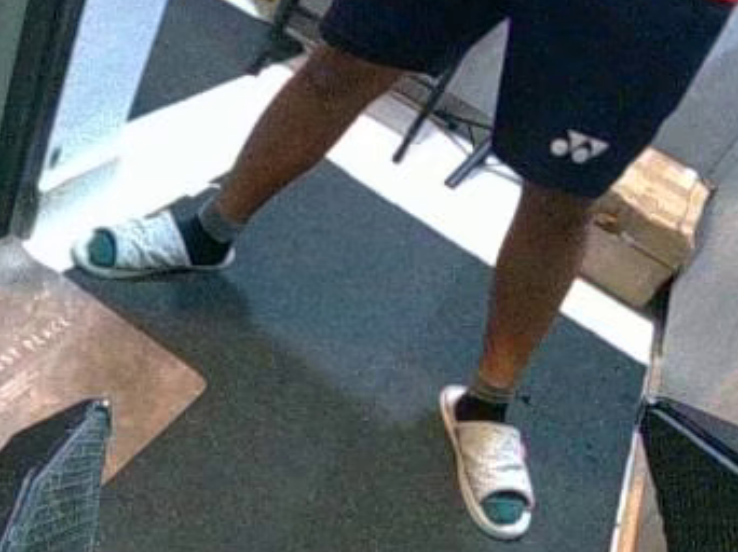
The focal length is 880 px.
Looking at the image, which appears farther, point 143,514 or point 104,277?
point 104,277

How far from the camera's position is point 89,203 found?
4.438 feet

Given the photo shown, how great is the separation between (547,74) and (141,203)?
0.728 m

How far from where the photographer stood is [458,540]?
1174 millimetres

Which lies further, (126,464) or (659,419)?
(126,464)

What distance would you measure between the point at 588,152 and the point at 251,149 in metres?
0.464

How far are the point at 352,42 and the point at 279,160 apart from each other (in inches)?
8.52

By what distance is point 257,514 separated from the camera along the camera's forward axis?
1.050 metres

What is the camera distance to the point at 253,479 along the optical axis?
3.569 feet

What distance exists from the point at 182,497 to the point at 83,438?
971 millimetres

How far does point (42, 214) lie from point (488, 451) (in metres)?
0.729

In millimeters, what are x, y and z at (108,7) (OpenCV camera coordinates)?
(-338, -349, 1114)

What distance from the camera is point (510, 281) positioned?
3.950 feet

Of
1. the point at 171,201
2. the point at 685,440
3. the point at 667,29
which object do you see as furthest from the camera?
the point at 171,201

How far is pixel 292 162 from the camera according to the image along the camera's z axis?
3.972 ft

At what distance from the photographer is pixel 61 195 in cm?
126.3

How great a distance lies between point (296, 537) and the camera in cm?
104.9

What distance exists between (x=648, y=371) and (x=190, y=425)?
3.198 feet

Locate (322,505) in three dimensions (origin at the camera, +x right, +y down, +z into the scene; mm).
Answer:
(-60, 294, 1107)

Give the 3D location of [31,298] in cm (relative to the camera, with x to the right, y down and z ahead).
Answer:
(-46.0, 3.0, 114.5)

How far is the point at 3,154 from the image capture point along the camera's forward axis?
3.700 feet

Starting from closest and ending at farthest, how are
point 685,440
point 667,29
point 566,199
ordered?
point 685,440, point 667,29, point 566,199

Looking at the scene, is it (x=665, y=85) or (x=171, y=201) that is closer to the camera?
(x=665, y=85)
